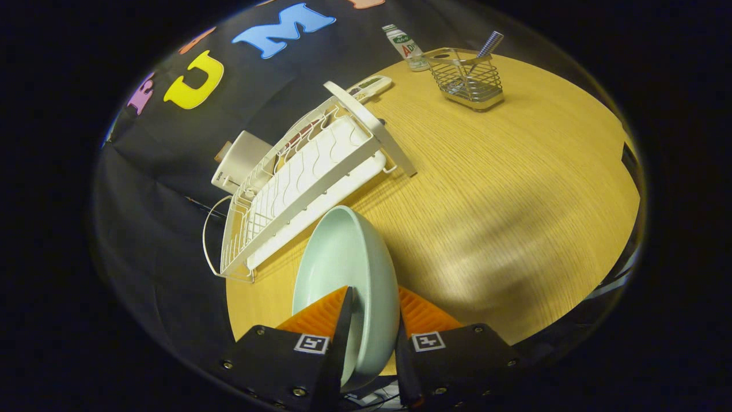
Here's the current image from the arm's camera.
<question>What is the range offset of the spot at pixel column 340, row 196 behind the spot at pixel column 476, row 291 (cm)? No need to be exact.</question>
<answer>Depth difference is 14 cm.</answer>
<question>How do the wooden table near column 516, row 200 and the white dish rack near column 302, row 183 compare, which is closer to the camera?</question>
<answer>The wooden table is nearer the lens.</answer>
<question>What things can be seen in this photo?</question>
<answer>A pale green bowl held in a gripper, a white dish rack, a wire basket, a small bottle, a wooden table and colourful letters are in view.</answer>
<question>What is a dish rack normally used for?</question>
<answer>Drying washed dishes</answer>
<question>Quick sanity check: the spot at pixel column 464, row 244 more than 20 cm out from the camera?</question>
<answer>no</answer>
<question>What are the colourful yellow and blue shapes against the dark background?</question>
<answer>Letters</answer>
